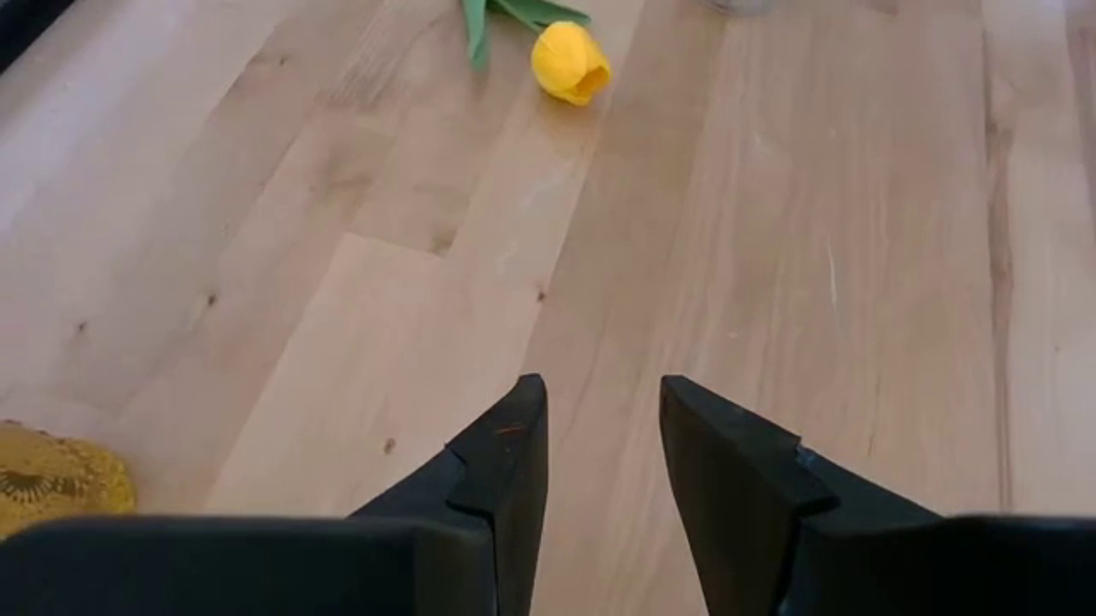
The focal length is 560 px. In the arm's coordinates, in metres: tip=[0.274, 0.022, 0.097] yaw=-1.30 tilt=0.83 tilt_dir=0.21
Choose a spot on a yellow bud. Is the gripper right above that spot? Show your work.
Yellow bud: pixel (571, 62)
Spot straight below the gripper: (564, 499)
Error right in the picture ≈ 0.003 m
Error up in the picture ≈ 0.185 m
Picture right, in the arm's axes = (cos(yaw), sin(yaw)) = (cos(-1.30), sin(-1.30)) = (0.267, -0.964)
Picture up, in the arm's axes = (-sin(yaw), cos(yaw)) = (0.964, 0.267)
Move = error right × picture right + error up × picture up = 0.003 × (0.267, -0.964) + 0.185 × (0.964, 0.267) = (0.179, 0.047) m
Target = tip + move = (0.274, 0.022) + (0.179, 0.047) = (0.453, 0.069) m
Length of the move = √(0.179² + 0.047²) = 0.185 m
Lined up (within 0.02 m)? 0.185 ≥ 0.02, so no
